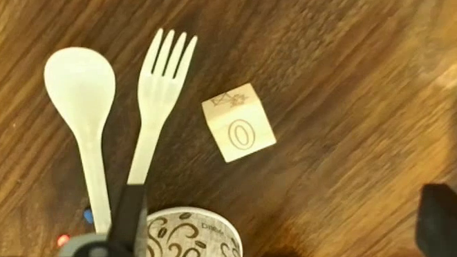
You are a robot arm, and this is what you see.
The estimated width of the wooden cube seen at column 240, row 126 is 3.1 centimetres.
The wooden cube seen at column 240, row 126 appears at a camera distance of 27.4 centimetres.
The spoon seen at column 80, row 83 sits 27.4 centimetres from the camera.
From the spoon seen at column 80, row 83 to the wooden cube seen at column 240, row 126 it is 8.9 centimetres.
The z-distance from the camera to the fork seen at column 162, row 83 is 28.3 centimetres.
